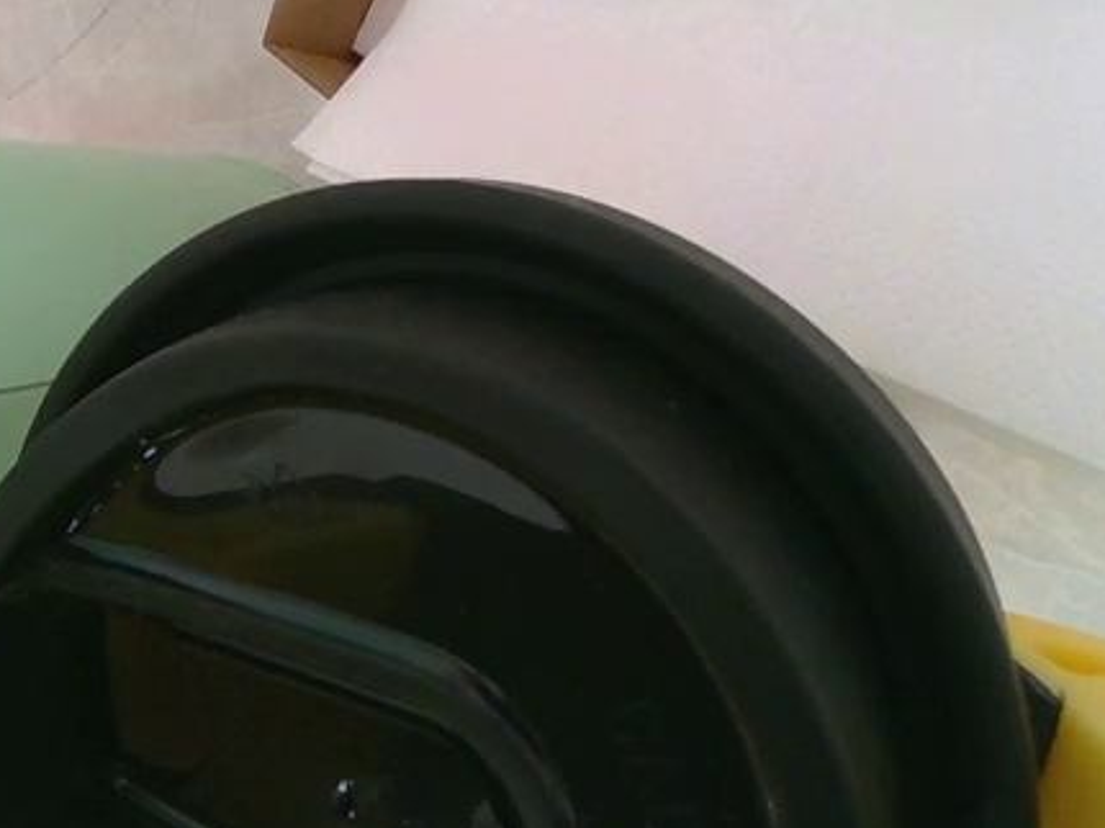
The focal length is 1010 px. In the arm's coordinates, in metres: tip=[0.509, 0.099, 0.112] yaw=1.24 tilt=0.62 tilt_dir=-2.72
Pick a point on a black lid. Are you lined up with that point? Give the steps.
Black lid: at (486, 569)
Where the gripper would land, going straight down: (464, 670)
Error right in the image: about 0.013 m
Error up in the image: about 0.017 m
Image right, in the arm's axes = (cos(yaw), sin(yaw)) = (cos(1.24), sin(1.24)) = (0.325, 0.946)
Image up, in the arm's axes = (-sin(yaw), cos(yaw)) = (-0.946, 0.325)
Move = error right * image right + error up * image up = 0.013 * (0.325, 0.946) + 0.017 * (-0.946, 0.325) = (-0.012, 0.018) m
Target = tip + move = (0.509, 0.099) + (-0.012, 0.018) = (0.497, 0.117) m
Distance to move = sqrt((-0.012)^2 + 0.018^2) = 0.022 m
Lined up (within 0.02 m)? 0.022 >= 0.02, so no
